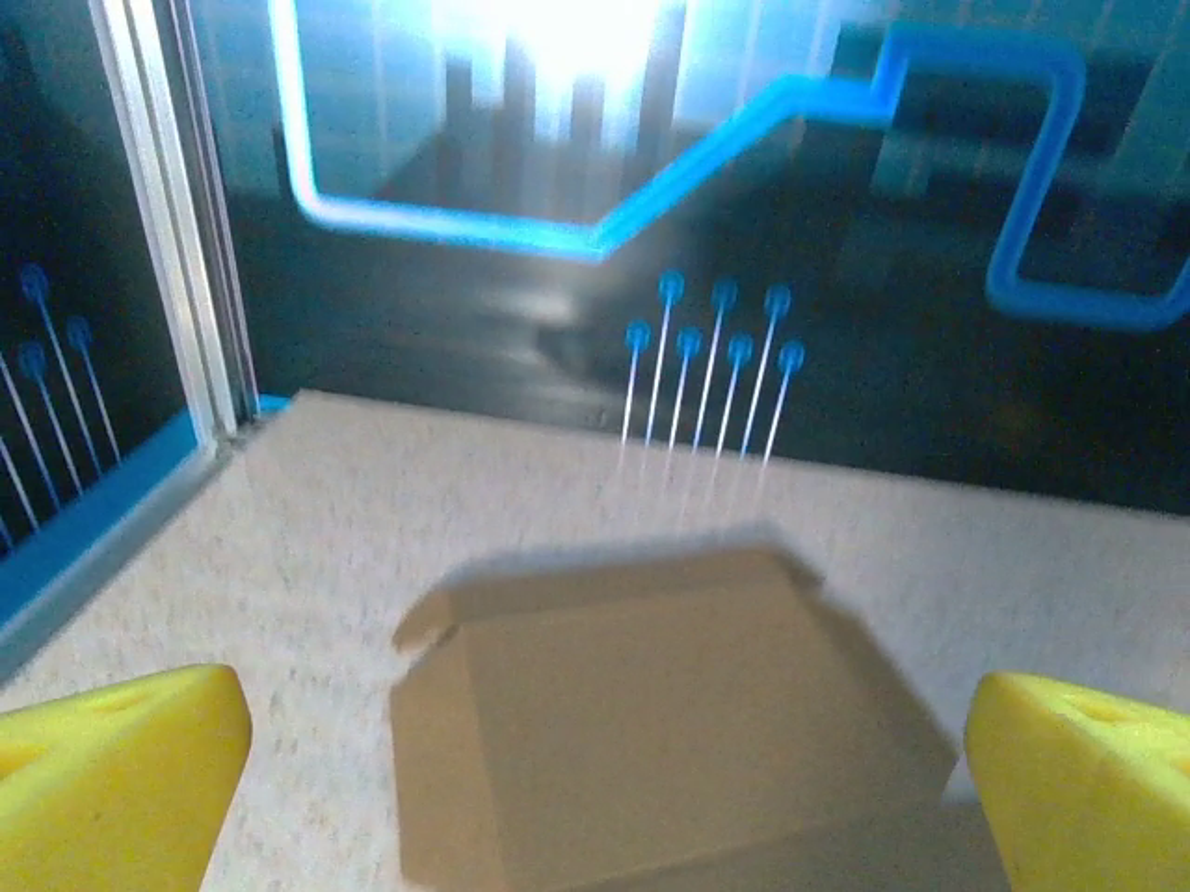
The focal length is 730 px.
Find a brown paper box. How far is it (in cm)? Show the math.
Pixel: (651, 725)
Edge pixels: (394, 736), (921, 701)
Span in pixels = √((921 - 394)² + (736 - 701)²) = 528 px
Physical span ≈ 26.3 cm
Depth = focal length × physical span / span in pixels = 730 × 26.3 / 528 = 36.4 cm
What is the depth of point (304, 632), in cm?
37.4
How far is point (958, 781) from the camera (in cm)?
33.3
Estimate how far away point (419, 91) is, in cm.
45.6
